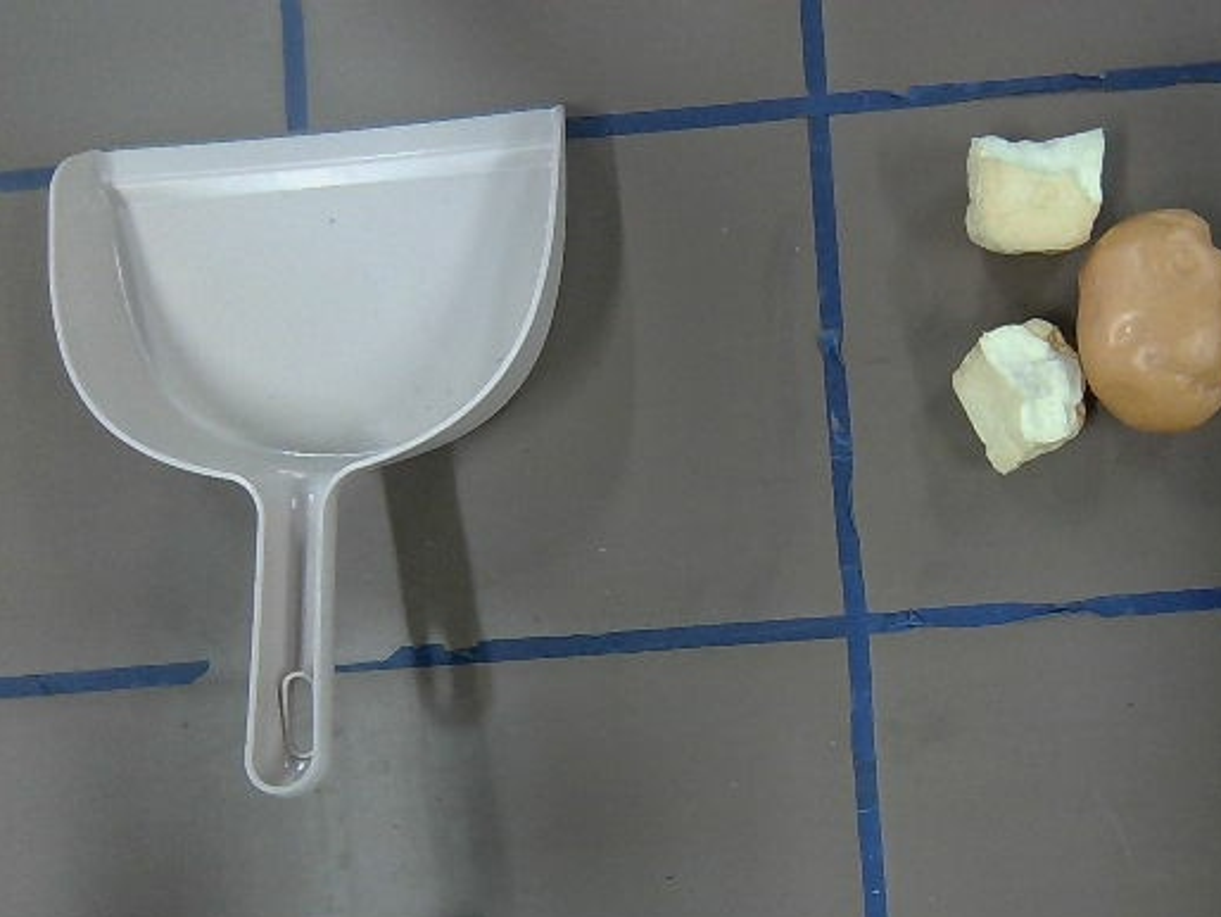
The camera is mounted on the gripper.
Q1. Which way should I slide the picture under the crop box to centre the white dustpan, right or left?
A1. right

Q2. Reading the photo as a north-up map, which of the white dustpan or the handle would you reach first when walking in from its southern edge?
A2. the handle

